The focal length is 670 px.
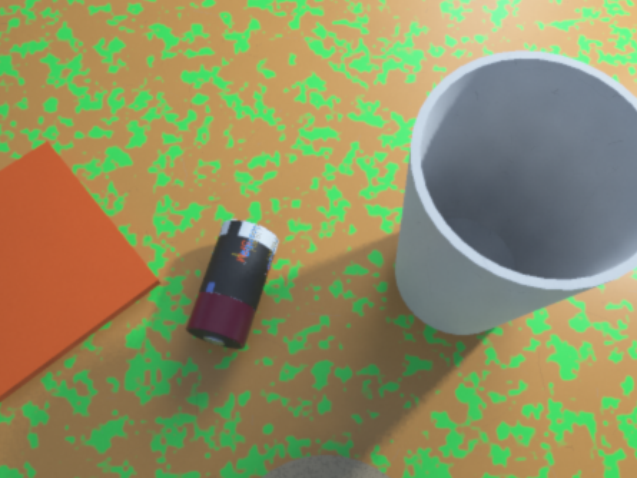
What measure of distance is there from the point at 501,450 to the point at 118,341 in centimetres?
17.0

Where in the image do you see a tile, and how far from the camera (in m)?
(30, 275), 0.294 m

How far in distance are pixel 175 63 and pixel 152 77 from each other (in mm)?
14

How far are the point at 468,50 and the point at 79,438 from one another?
267mm

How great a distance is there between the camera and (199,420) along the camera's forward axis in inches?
11.10

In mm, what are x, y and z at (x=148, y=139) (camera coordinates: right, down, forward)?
(-83, -49, 329)

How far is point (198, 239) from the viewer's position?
31.1cm

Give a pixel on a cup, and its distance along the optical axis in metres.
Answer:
(527,191), 0.281 metres

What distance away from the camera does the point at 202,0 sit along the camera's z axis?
0.361m

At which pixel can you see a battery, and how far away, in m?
(232, 285), 0.277 m

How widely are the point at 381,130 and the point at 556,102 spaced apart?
4.39 inches

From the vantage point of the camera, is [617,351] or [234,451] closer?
[234,451]

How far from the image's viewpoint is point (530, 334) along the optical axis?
0.993 ft

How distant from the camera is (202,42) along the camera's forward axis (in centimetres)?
35.1

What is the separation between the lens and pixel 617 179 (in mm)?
235

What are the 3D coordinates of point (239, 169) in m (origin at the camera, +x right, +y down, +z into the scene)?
(-0.038, -0.034, 0.325)

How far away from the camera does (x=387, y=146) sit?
1.096ft

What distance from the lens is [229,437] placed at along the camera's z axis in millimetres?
280
